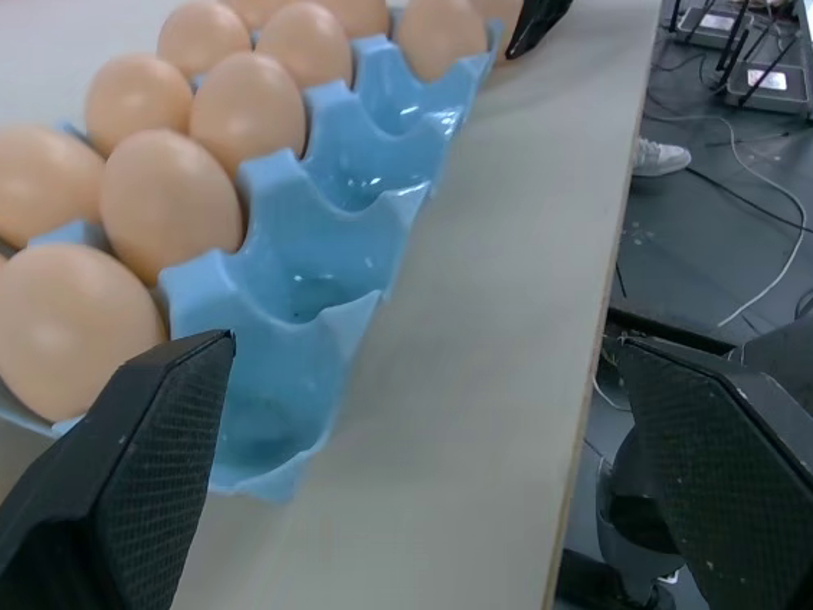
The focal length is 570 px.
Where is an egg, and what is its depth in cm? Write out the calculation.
Pixel: (71, 314)
Edge pixels: (2, 376), (124, 267)
Size in pixels = sqrt((124 - 2)**2 + (376 - 267)**2) = 164 px
Real size ~ 3.7 cm
Depth = focal length * real size / size in pixels = 570 * 3.7 / 164 = 12.9 cm
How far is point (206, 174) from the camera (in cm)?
15.9
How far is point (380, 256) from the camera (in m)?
0.164
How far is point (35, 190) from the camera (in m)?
0.159
